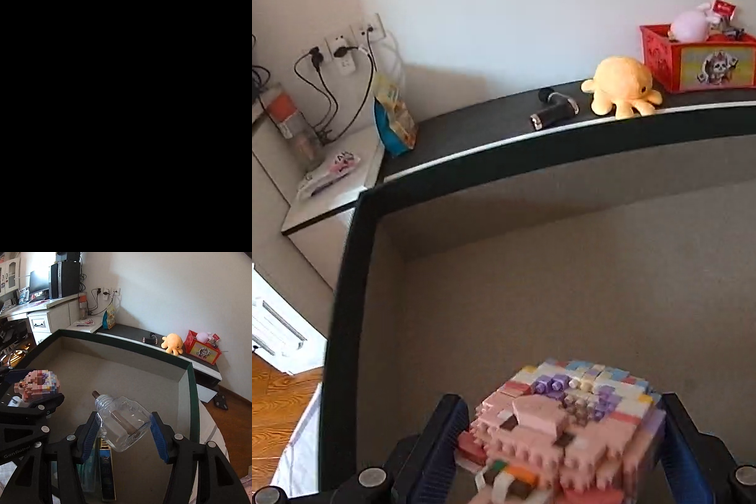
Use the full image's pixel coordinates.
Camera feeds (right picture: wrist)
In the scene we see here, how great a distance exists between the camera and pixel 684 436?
0.08 meters

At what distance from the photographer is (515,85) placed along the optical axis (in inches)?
43.69

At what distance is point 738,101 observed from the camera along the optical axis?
33.89 inches

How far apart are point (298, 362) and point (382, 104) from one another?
2.650 feet

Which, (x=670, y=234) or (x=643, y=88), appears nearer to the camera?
(x=670, y=234)

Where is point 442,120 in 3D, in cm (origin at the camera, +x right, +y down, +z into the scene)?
(-19.2, -40.1, 110.6)

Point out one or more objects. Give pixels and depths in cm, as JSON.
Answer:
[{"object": "large dark-rimmed box", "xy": [342, 293], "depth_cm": 14.9}, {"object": "red toy crate", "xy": [702, 57], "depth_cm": 85.2}, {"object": "yellow plush octopus", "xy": [622, 85], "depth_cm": 83.9}]

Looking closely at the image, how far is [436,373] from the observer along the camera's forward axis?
163 mm

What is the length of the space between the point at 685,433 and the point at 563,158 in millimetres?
142

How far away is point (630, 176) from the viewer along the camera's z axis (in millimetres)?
196

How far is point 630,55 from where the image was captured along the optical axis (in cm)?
105.2

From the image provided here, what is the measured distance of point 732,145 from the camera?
7.20 inches

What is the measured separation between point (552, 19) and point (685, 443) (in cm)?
115.4

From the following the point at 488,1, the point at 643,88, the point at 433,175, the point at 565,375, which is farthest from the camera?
the point at 488,1

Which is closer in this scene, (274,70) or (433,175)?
(433,175)

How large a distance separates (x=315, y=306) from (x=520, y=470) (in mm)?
1067

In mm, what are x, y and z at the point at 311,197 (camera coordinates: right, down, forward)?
(-526, -161, 940)

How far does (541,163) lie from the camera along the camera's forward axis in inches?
7.39
